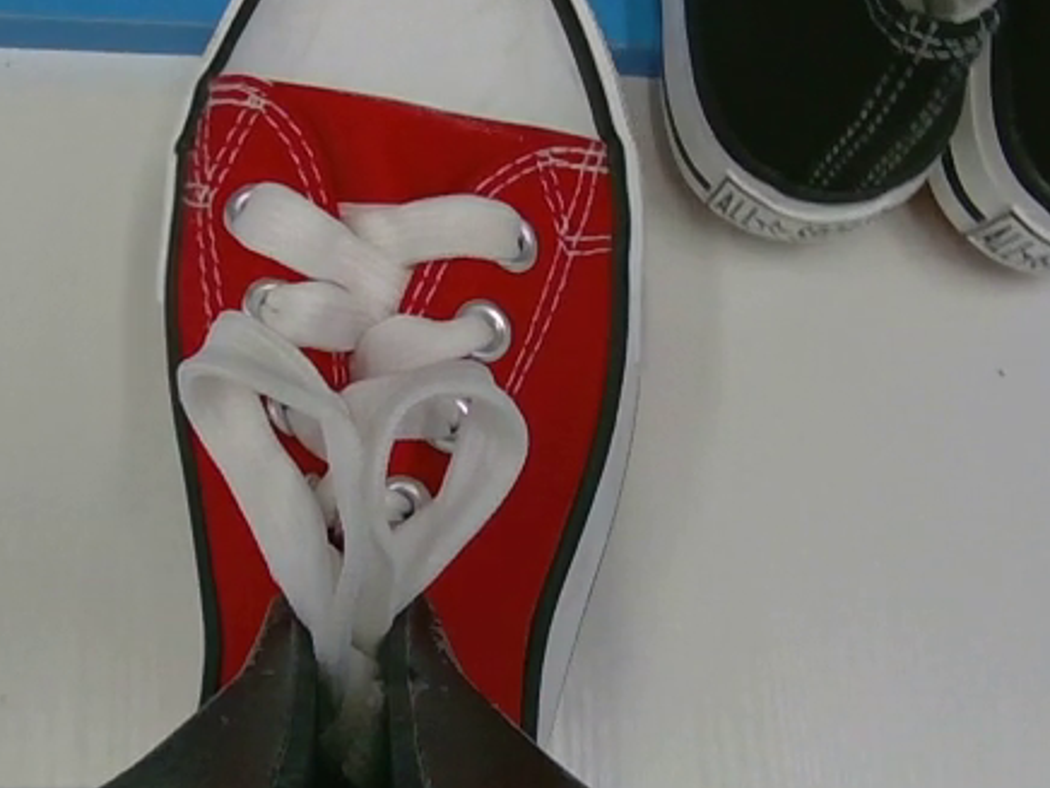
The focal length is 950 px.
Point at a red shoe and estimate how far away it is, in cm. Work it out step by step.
Pixel: (410, 191)
Edge pixels: (169, 338), (639, 338)
Apparent span = 639 - 169 = 470 px
Real span ≈ 7.7 cm
Distance = focal length · real span / apparent span = 950 · 7.7 / 470 = 15.6 cm
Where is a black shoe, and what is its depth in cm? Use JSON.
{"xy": [827, 25], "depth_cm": 19.8}
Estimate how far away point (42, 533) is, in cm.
21.6
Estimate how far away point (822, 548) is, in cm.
23.5
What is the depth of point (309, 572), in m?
0.126
